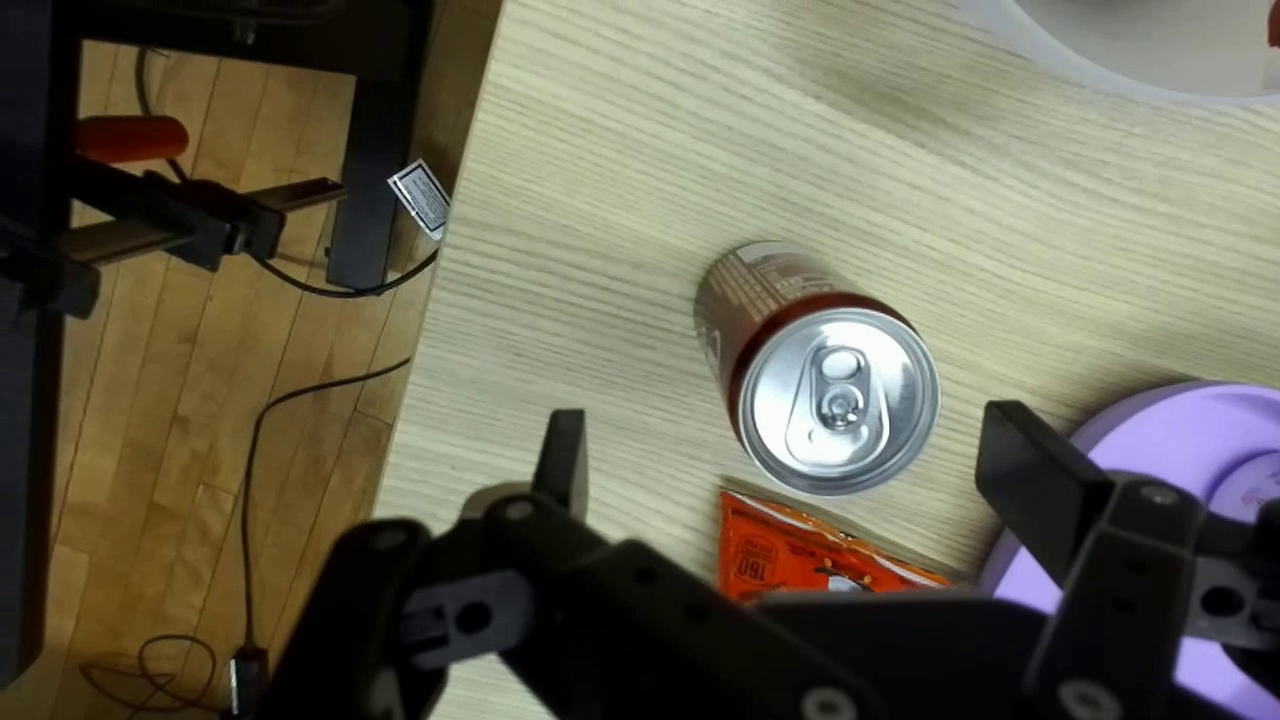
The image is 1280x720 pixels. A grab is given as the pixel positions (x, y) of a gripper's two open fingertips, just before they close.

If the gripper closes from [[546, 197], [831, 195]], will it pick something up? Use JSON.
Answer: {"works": false, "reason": "misses"}

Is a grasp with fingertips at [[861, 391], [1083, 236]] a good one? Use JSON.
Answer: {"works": false, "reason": "finger_hits_object"}

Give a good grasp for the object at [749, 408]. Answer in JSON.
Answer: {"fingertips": [[708, 440], [914, 285]]}

